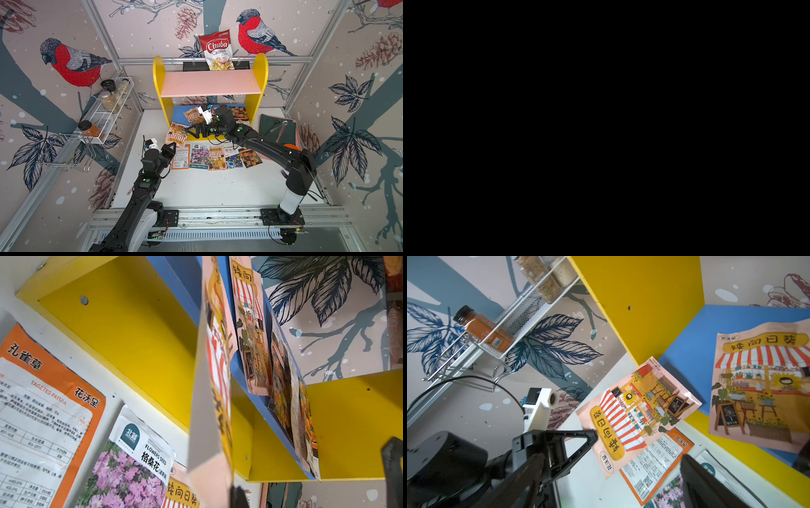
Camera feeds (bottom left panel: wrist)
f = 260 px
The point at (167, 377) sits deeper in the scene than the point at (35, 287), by 6.1 inches.
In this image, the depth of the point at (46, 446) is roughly 9.3 inches.
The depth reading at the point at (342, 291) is 22.2 inches.
